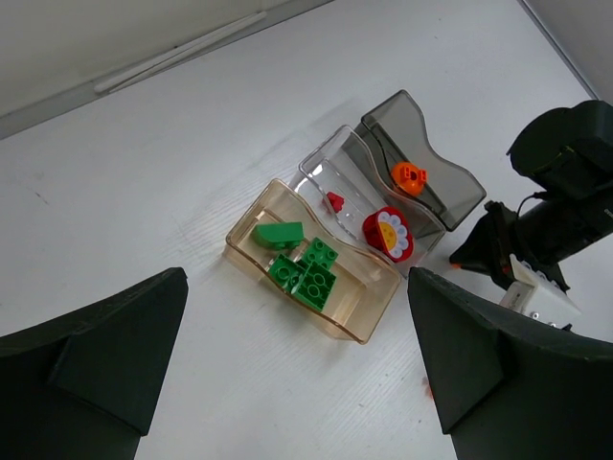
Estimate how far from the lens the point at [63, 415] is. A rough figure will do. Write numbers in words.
Eight centimetres.

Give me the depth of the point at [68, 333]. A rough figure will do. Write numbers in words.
Eight centimetres.

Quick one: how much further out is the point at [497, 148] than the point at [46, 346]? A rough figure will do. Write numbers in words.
Forty-eight centimetres.

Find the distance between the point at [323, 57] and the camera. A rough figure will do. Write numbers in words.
Forty-nine centimetres.

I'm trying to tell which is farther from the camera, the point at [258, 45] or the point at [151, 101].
The point at [258, 45].

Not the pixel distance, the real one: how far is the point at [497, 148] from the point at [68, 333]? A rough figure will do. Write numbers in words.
Sixty centimetres.

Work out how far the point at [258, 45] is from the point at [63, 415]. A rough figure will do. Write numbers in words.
Forty-seven centimetres.

